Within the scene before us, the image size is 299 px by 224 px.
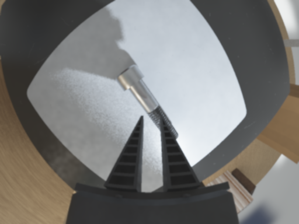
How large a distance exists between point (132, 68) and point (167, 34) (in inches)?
3.10

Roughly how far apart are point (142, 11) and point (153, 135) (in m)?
0.19

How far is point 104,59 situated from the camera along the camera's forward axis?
0.456 feet

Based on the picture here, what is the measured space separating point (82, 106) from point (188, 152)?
0.635 ft

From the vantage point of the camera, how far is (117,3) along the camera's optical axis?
0.382ft

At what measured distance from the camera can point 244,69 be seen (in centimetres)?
17.6

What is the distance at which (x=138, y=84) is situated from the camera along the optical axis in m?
0.13

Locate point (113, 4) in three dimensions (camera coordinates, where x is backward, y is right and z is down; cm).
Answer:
(-11.6, -5.2, -15.8)

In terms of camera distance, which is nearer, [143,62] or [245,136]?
[143,62]

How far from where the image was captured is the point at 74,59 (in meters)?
0.13

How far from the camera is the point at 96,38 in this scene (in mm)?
128

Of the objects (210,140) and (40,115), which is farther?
(210,140)

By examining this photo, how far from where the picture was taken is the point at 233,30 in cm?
15.1

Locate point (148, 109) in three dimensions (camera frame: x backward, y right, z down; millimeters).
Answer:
(-142, -1, -3)

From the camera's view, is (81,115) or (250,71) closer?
(81,115)

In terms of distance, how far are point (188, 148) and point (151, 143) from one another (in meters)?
0.07

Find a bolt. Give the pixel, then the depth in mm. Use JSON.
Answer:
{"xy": [142, 95], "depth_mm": 135}

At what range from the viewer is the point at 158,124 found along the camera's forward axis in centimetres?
15.1
